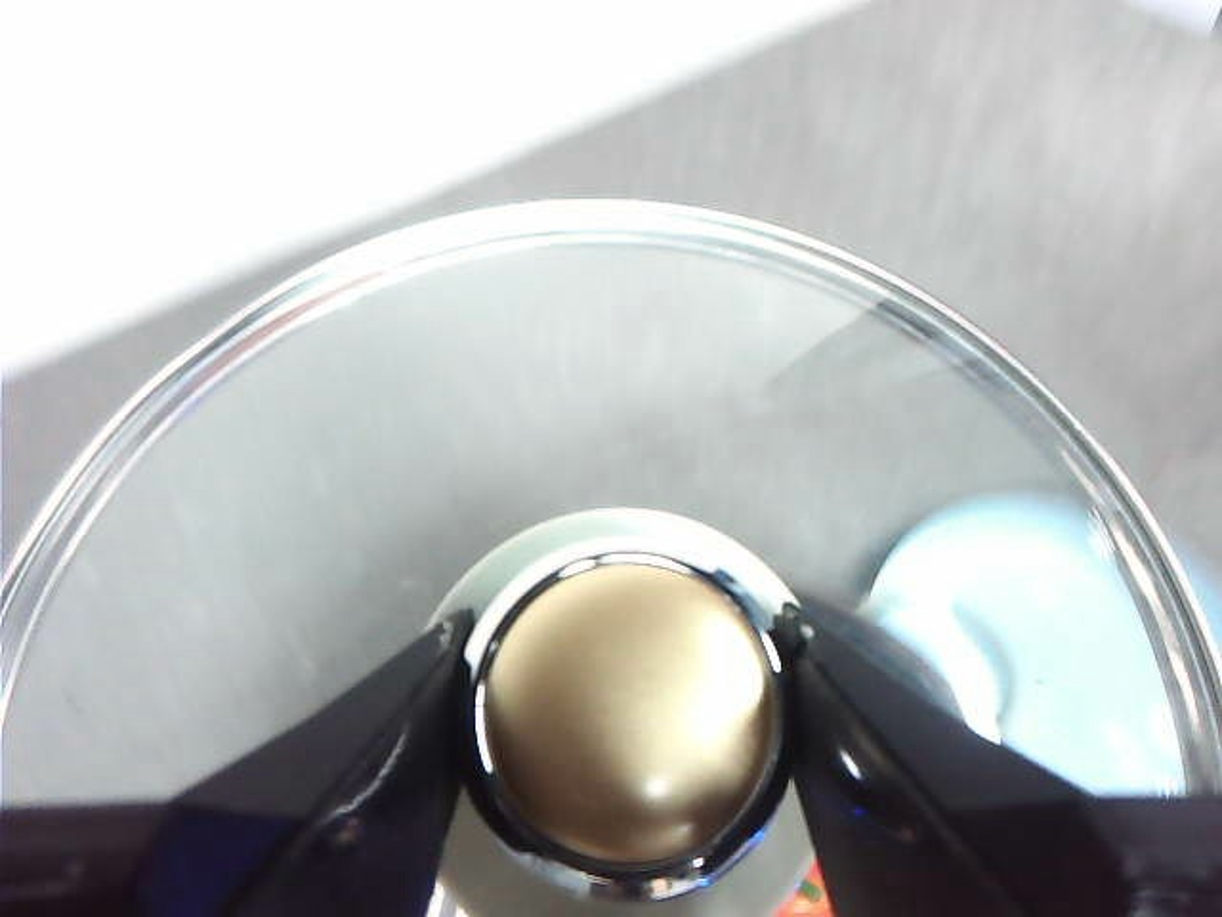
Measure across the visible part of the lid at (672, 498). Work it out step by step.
Actual size ≈ 20.2 cm
Endpoints: (49, 504), (1135, 495)
Apparent size = √((1135 - 49)² + (504 - 495)²) = 1086 px
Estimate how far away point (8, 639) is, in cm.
15.4
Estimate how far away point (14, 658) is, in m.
0.16
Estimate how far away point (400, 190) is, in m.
0.73
